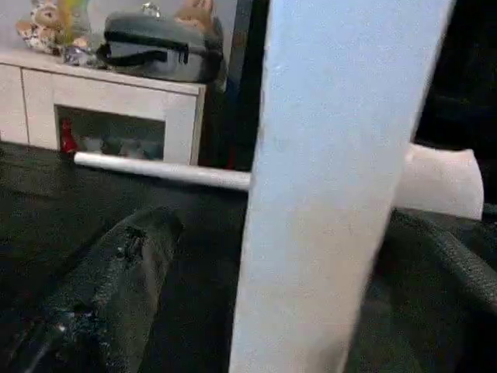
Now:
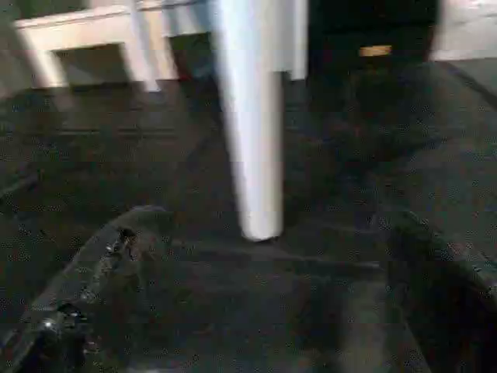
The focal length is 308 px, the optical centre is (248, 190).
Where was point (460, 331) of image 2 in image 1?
on the gripper
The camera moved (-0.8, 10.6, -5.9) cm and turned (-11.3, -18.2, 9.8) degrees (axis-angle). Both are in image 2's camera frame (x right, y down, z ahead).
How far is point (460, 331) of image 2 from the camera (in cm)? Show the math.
Match in image 1: it moves with the camera, so can't triangulate
Depth ≈ 6.5 cm
